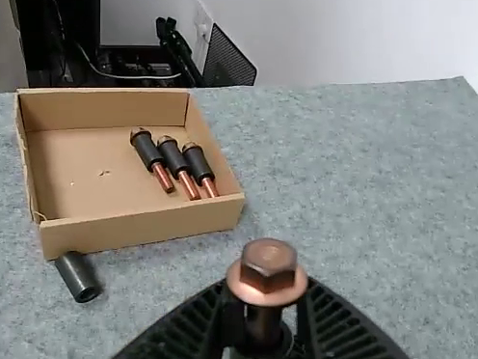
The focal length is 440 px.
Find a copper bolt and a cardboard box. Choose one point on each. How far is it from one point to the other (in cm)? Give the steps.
Copper bolt: at (160, 173), depth ≈ 39.2 cm
Cardboard box: at (95, 200), depth ≈ 38.1 cm
Gap in the image plane ≈ 5.9 cm
Depth gap = 39.2 - 38.1 = 1.1 cm
Distance = √(gap in the image plane² + depth gap²) = √(5.9² + 1.1²) = 6.0 cm
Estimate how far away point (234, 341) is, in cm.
11.9
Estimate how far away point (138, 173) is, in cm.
40.7
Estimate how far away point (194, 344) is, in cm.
10.1
